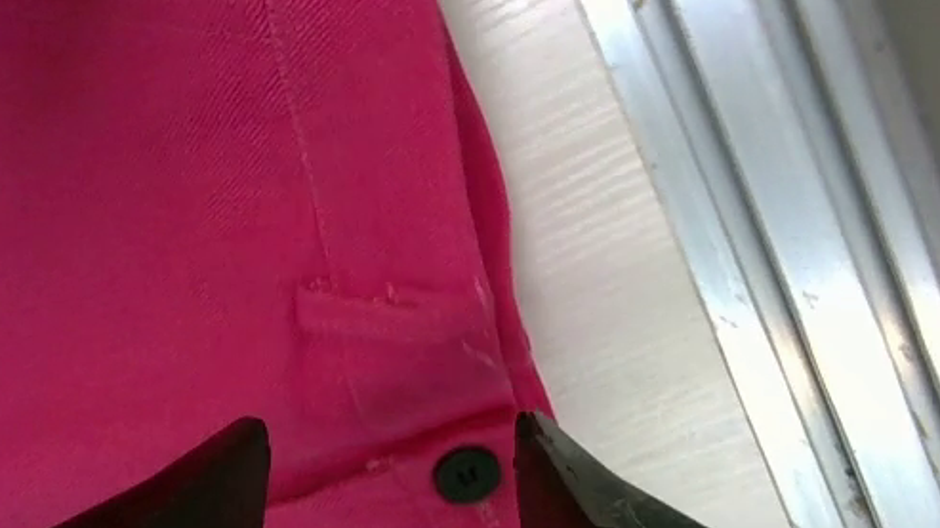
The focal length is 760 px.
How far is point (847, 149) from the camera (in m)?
0.210
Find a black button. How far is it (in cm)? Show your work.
Pixel: (464, 475)
Edges: (438, 495), (497, 456)
Size in the image = sqrt((497 - 438)**2 + (495 - 456)**2) = 71 px
Physical size ~ 2.3 cm
Depth = focal length * physical size / size in the image = 760 * 2.3 / 71 = 24.6 cm
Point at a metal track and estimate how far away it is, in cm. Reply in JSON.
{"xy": [759, 157], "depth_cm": 21.3}
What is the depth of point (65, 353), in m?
0.239
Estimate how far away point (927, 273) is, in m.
0.213
